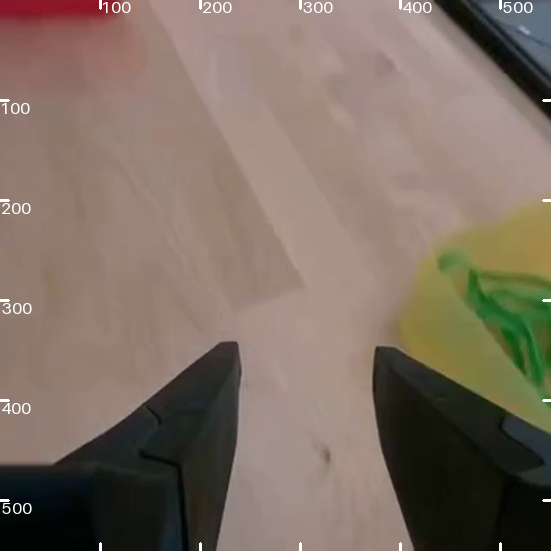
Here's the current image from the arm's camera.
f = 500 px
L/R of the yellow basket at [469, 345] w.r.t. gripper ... right
